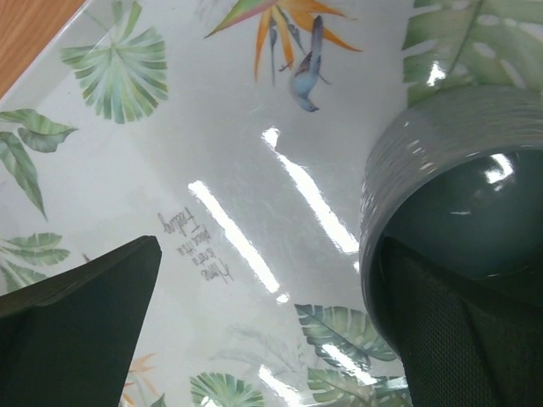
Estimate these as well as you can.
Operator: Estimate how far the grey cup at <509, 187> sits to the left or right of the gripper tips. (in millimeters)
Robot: right: 107
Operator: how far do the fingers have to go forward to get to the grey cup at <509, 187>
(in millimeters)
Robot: 29
